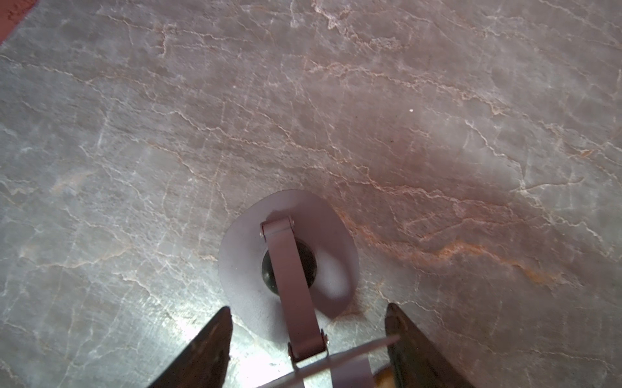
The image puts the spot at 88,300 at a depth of 13.0 cm.
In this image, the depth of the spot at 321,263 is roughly 13.8 cm.
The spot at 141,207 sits 13.5 cm from the camera.
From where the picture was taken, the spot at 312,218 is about 14.0 cm away.
